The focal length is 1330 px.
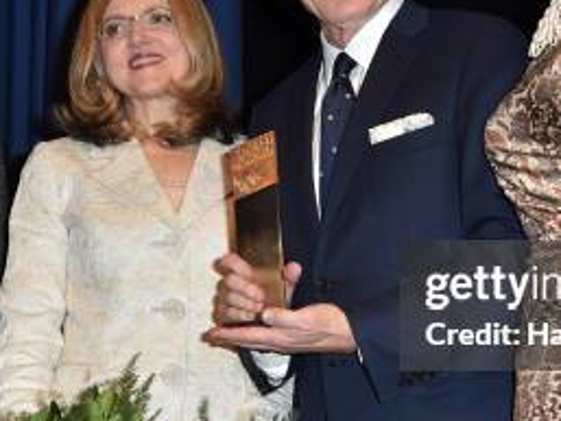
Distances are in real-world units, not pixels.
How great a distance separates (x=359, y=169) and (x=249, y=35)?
1791mm

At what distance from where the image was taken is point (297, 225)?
6.93ft

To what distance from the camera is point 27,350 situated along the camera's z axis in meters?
2.29

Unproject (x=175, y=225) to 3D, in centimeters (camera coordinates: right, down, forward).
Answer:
(-19, 3, 238)

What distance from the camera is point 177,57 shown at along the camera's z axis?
251 centimetres

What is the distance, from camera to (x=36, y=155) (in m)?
2.49

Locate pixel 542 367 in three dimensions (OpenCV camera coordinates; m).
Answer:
(0.35, 0.21, 1.81)

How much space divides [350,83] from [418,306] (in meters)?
0.43

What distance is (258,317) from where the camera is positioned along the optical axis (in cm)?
195

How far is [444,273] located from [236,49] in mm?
1848

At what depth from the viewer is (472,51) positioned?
2.09 meters

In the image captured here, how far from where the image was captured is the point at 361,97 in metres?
2.12

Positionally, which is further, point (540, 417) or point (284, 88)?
point (284, 88)

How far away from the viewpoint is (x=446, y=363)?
193cm

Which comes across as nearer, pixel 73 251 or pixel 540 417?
pixel 540 417

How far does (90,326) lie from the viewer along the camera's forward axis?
231cm

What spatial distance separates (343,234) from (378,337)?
0.58 ft

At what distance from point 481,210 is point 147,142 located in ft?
2.54

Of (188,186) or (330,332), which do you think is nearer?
(330,332)

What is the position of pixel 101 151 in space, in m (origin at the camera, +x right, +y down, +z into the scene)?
(-0.33, -0.11, 2.48)

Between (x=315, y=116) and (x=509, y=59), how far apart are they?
34 cm
